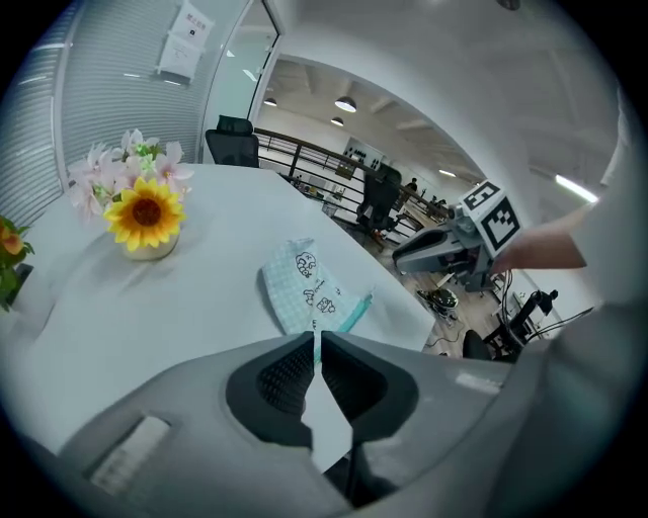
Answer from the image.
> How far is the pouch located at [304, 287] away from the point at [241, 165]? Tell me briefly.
Somewhere around 146.6cm.
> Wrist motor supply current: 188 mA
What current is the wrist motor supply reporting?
188 mA
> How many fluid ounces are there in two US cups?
Two US cups hold 16 US fluid ounces.
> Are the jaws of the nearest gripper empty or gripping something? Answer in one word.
Gripping
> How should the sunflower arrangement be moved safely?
Hold its base, not the petals
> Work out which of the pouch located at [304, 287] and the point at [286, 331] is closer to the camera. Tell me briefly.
The point at [286, 331], I think.
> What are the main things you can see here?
Table, flowers, patterned packet, grippers, office chairs, lamps
